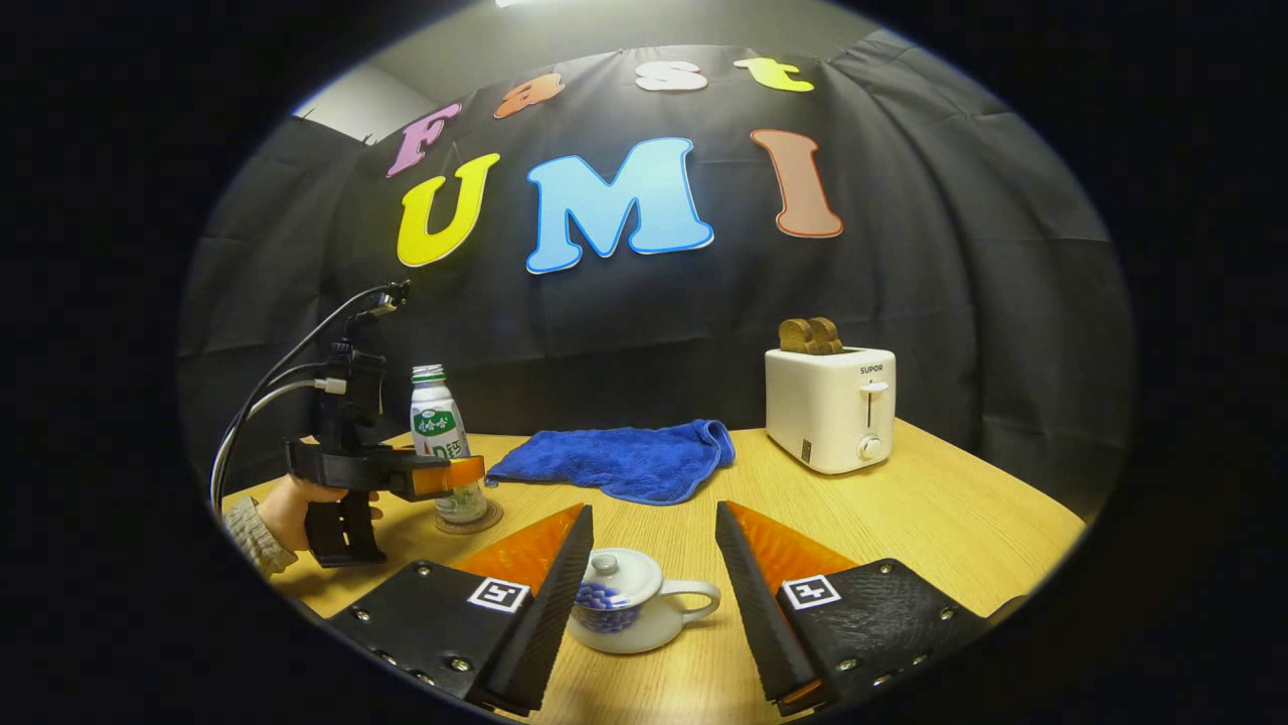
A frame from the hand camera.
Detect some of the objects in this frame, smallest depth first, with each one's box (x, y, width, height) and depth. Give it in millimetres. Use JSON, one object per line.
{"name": "white green bottle", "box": [411, 365, 76, 159], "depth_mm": 268}
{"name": "white toaster", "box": [766, 347, 130, 127], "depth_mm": 327}
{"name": "blue towel", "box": [487, 420, 248, 85], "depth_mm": 417}
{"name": "blue letter M", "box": [526, 138, 188, 136], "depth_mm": 536}
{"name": "yellow letter U", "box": [396, 153, 104, 114], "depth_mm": 583}

